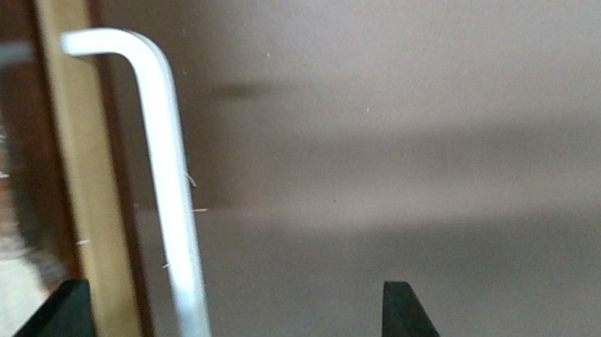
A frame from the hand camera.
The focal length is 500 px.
[INFO] the handle horizontal side vs hand: left
[INFO] the handle vertical alignment error from the gripper axis, hand camera (millimetres; positive means down): -71
